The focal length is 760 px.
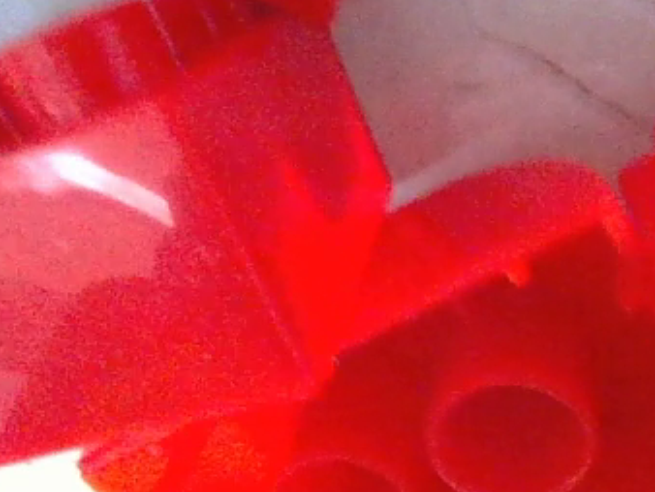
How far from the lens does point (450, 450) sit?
0.054 metres

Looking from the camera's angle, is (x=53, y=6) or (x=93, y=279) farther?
(x=53, y=6)

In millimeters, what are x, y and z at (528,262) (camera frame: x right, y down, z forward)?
(14, 1, 53)

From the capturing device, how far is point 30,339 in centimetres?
5.3

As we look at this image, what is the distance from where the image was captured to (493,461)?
0.054m

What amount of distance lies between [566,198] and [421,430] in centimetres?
2.1

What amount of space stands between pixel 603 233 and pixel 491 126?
0.066ft

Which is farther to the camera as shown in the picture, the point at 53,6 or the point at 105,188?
the point at 53,6

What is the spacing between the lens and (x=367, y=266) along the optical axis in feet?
0.208

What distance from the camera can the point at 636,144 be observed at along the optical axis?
0.214 feet

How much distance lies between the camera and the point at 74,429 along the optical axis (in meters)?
0.054

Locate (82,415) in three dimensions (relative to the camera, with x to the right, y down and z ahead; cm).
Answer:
(-1.7, 1.2, 5.4)

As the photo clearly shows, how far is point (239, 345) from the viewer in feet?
0.165

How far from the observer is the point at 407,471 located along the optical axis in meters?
0.057

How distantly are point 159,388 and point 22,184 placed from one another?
0.051 ft

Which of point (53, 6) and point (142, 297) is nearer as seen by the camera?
point (142, 297)

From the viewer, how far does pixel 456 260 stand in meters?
0.056

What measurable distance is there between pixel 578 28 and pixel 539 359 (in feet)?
0.095

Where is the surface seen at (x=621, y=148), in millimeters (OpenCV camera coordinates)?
(26, -9, 66)

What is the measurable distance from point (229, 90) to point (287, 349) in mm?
18

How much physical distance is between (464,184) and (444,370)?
2.1 cm
